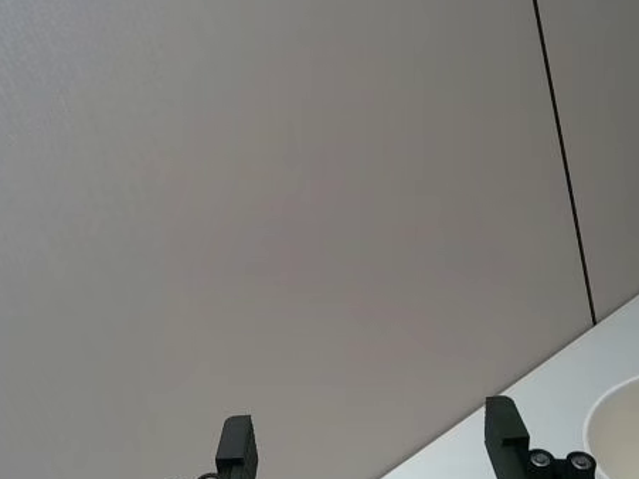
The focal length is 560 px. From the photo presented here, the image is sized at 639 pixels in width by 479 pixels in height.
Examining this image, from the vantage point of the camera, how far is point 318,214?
13.54 inches

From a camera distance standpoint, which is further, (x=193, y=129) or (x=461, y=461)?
(x=461, y=461)

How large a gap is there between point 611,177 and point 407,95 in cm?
22.8

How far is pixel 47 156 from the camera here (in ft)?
0.90

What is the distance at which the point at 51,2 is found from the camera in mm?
268

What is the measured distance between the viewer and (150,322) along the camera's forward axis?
0.30m

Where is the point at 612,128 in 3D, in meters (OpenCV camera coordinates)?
(0.253, -0.096, 0.466)

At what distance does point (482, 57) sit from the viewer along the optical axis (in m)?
0.39

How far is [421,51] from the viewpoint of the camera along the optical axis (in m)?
0.37

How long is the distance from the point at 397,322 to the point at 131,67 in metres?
0.23

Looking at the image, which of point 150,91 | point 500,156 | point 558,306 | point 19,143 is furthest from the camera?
point 558,306

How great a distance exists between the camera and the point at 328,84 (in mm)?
338

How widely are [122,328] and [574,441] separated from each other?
30.2 cm

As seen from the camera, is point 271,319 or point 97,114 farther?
point 271,319

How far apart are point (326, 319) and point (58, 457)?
16.3 centimetres

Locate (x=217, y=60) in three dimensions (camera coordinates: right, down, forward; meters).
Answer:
(-0.055, -0.098, 0.307)

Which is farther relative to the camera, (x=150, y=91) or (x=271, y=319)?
(x=271, y=319)

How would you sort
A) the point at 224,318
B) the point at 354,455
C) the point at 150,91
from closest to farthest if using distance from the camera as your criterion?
1. the point at 150,91
2. the point at 224,318
3. the point at 354,455

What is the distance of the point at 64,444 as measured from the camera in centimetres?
28.9

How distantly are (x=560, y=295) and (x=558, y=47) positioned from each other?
20.0 cm

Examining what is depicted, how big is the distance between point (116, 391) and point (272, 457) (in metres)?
0.10

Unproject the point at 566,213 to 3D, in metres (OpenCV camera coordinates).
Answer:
(0.204, -0.022, 0.450)

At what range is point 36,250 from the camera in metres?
0.28
